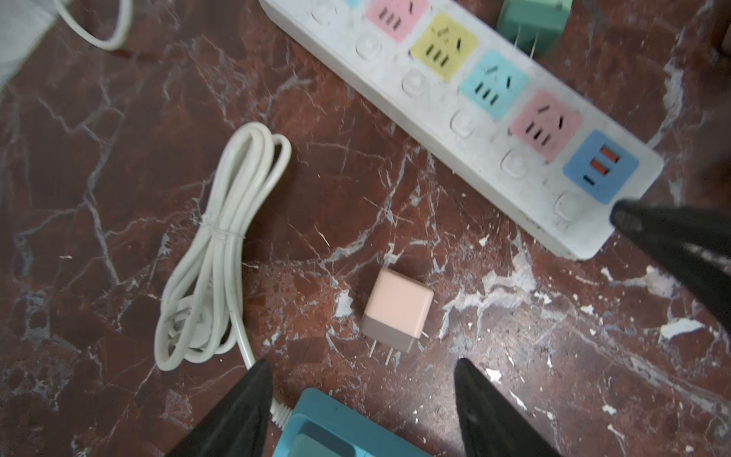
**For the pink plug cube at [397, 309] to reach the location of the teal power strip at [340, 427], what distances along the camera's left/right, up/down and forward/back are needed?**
Left 4.0 centimetres, down 8.1 centimetres and forward 0.6 centimetres

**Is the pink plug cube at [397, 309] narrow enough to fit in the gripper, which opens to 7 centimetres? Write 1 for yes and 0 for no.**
1

